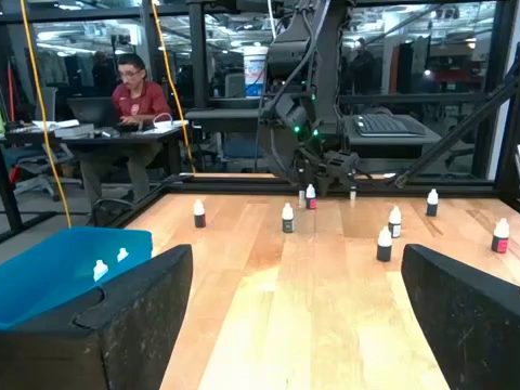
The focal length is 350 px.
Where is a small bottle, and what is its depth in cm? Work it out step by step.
Location: (501, 234)
Opposite edges: (498, 253), (504, 217)
Size in the image = √((504 − 498)² + (253 − 217)²) = 36 px
Real size ≈ 5.2 cm
Distance = focal length × real size / size in the image = 350 × 5.2 / 36 = 50.6 cm
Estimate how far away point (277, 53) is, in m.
0.515
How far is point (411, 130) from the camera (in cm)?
115.2
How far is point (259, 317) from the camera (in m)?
0.378
